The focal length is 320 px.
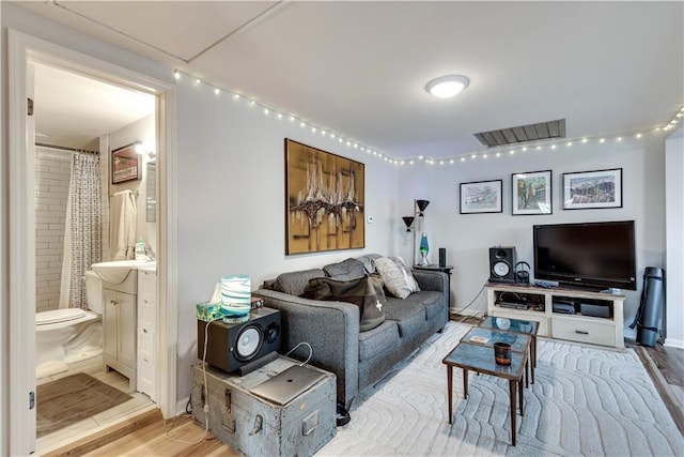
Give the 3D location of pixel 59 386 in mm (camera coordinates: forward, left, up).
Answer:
(2475, 2176, -1217)

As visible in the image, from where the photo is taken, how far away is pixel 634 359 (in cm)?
292

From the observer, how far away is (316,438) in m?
1.75

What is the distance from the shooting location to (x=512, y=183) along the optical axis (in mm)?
4184

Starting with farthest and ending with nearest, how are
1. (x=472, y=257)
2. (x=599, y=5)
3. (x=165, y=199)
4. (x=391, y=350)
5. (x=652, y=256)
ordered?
1. (x=472, y=257)
2. (x=652, y=256)
3. (x=391, y=350)
4. (x=165, y=199)
5. (x=599, y=5)

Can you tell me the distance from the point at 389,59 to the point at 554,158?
2988 mm

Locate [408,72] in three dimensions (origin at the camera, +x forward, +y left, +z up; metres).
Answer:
(2.18, -0.45, 1.06)

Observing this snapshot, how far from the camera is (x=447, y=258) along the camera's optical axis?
15.2 ft

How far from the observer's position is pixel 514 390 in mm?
1715

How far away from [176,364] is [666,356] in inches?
165

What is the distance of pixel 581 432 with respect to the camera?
1.88 metres

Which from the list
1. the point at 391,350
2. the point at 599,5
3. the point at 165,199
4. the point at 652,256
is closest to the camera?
the point at 599,5

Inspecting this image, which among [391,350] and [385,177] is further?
[385,177]

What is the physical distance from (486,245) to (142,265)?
3983mm

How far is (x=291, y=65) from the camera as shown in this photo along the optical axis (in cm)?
211

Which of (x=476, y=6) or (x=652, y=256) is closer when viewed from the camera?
(x=476, y=6)

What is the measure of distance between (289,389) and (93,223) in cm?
332

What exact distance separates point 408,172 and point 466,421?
3.51 metres

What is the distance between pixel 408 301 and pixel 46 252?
4218mm

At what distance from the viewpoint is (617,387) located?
2389mm

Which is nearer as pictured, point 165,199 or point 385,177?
point 165,199

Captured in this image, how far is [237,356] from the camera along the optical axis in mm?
1891

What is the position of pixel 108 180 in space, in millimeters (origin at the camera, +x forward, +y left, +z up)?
(3537, 2569, 529)
